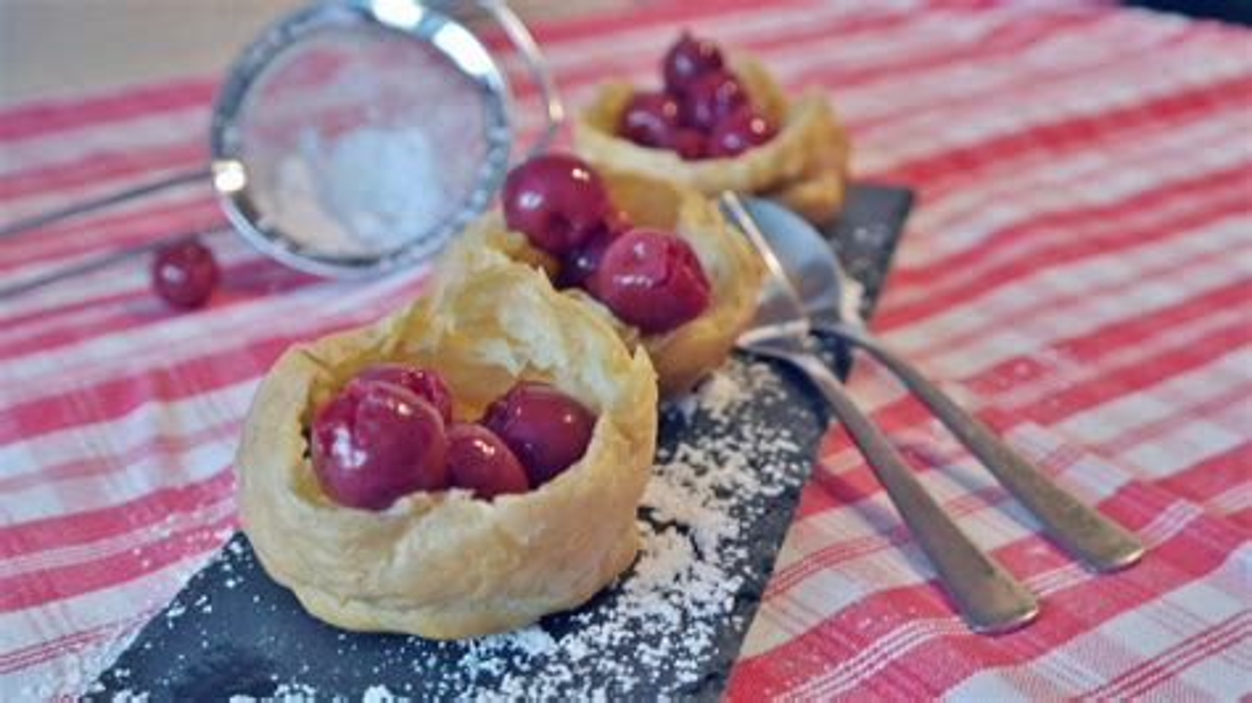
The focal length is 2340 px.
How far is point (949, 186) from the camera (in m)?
0.576
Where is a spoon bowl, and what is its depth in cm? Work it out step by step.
Location: (809, 265)
Opposite edges: (756, 199), (854, 323)
Span in pixels = sqrt((854 - 756)^2 + (323 - 199)^2) = 158 px
Physical span ≈ 3.3 cm
Distance = focal length * physical span / span in pixels = 2340 * 3.3 / 158 = 48.9 cm
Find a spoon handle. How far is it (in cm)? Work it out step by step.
Location: (1015, 471)
Opposite edges: (822, 326), (1131, 564)
Span in pixels = sqrt((1131 - 822)^2 + (564 - 326)^2) = 390 px
Physical span ≈ 6.9 cm
Distance = focal length * physical span / span in pixels = 2340 * 6.9 / 390 = 41.4 cm
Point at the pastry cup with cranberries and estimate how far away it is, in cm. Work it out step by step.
Location: (458, 527)
Opposite edges: (268, 569), (648, 363)
Span in pixels = sqrt((648 - 268)^2 + (569 - 363)^2) = 432 px
Physical span ≈ 6.9 cm
Distance = focal length * physical span / span in pixels = 2340 * 6.9 / 432 = 37.4 cm
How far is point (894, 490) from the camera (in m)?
0.412
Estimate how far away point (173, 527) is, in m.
0.417
